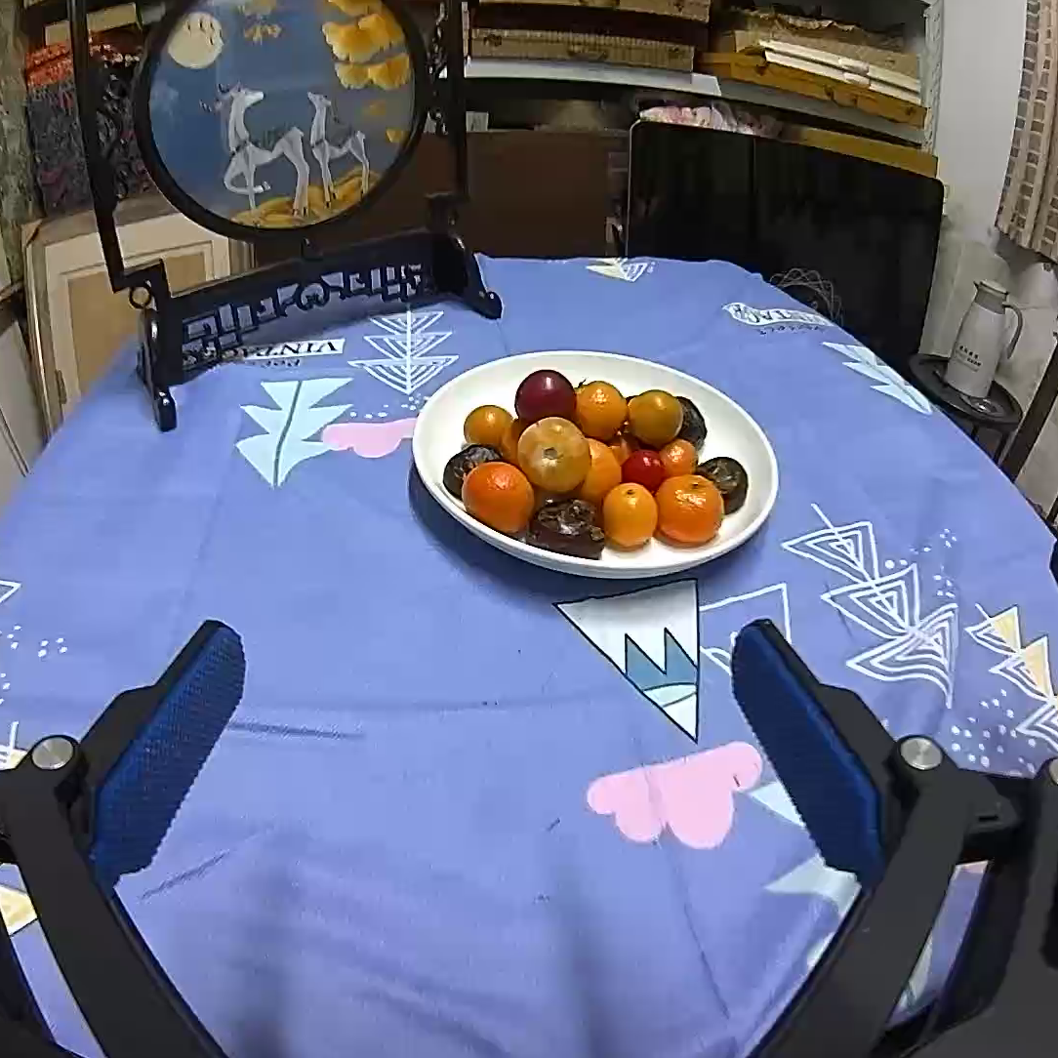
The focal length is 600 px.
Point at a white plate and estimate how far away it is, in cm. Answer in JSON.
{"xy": [736, 432], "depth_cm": 44.2}
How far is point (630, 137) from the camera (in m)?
1.20
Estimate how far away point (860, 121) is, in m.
1.23
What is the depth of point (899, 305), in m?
1.41
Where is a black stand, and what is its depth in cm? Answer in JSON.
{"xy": [188, 331], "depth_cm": 54.4}
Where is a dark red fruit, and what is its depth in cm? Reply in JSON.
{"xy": [546, 393], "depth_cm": 37.5}
